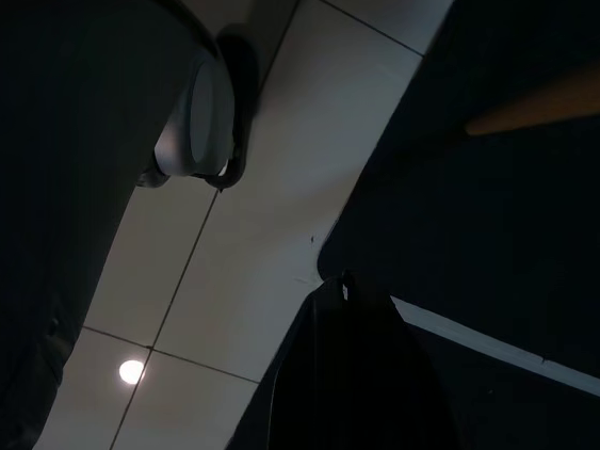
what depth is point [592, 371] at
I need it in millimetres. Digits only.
786

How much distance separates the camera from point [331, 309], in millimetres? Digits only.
87

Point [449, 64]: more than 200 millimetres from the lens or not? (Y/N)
Y

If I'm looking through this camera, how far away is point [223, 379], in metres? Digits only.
0.734

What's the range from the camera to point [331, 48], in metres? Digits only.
0.547

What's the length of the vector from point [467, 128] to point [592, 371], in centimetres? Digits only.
54.3

